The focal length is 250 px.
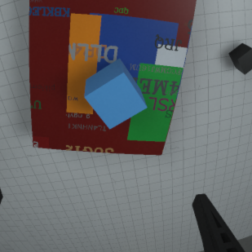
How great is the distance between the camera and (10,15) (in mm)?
188

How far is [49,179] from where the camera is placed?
0.297 meters

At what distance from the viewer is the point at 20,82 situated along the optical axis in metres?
0.224

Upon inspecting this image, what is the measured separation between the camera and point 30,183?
0.298 m

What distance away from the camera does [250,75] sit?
0.247m

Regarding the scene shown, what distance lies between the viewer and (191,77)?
0.241 meters

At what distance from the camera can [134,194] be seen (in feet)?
1.066

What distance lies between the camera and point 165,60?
19.5 centimetres
